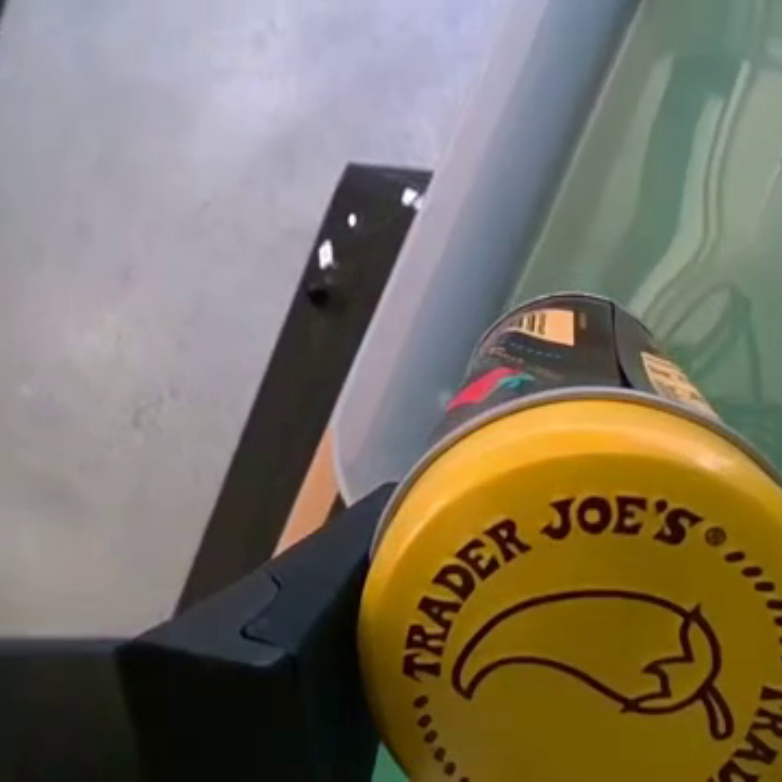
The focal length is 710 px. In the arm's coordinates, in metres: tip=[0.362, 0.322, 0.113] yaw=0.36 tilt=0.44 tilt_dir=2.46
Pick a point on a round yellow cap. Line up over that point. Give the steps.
Round yellow cap: pixel (604, 615)
Spot straight below the gripper: (551, 519)
Offset right in the image ≈ 0.011 m
Offset up in the image ≈ -0.002 m
Image right, in the arm's axes = (cos(yaw), sin(yaw)) = (cos(0.36), sin(0.36)) = (0.936, 0.352)
Image up, in the arm's axes = (-sin(yaw), cos(yaw)) = (-0.352, 0.936)
Move = offset right * image right + offset up * image up = 0.011 * (0.936, 0.352) + (-0.002) * (-0.352, 0.936) = (0.011, 0.002) m
Goal = tip + move = (0.362, 0.322) + (0.011, 0.002) = (0.373, 0.324) m
Distance to move = sqrt(0.011^2 + 0.002^2) = 0.011 m
Already lined up (within 0.02 m)? 0.011 < 0.02, so yes
